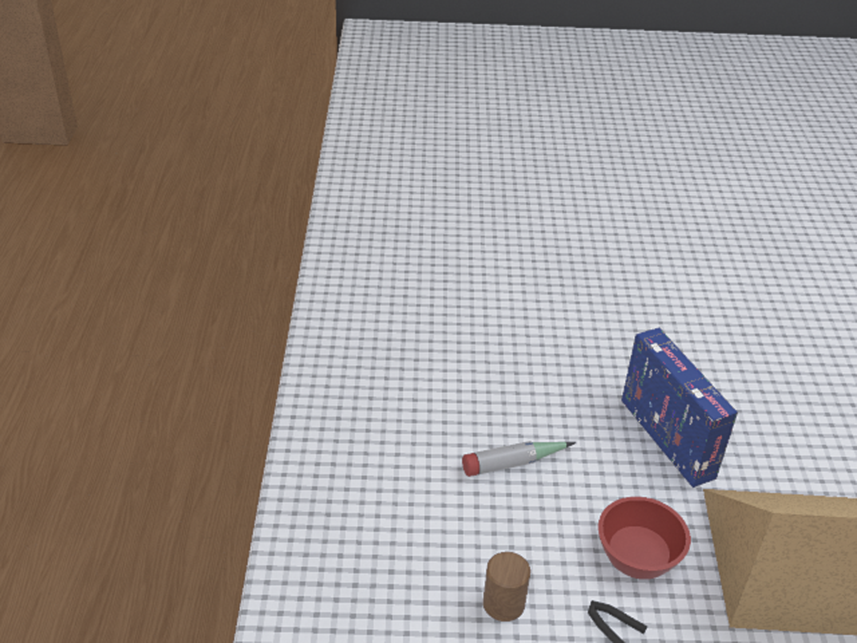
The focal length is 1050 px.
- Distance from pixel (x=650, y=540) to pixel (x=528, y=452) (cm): 10.3
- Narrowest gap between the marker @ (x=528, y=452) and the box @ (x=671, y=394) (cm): 5.9
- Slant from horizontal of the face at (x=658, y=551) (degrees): 0
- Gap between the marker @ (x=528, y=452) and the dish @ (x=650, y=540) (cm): 6.5
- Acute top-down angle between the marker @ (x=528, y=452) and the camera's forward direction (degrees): 71
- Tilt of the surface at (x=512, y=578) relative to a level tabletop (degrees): 1
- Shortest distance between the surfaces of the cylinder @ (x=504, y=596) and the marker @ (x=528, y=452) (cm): 8.9
